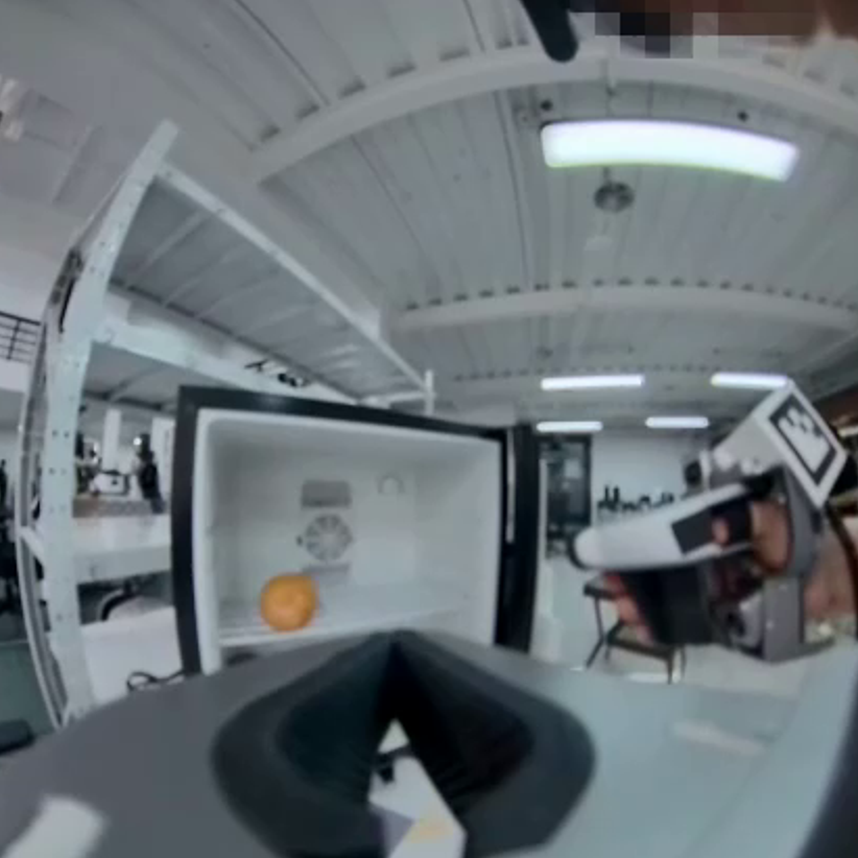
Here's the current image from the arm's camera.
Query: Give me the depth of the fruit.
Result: ~0.322 m.
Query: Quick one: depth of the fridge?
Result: ~0.542 m.
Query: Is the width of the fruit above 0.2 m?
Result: No.
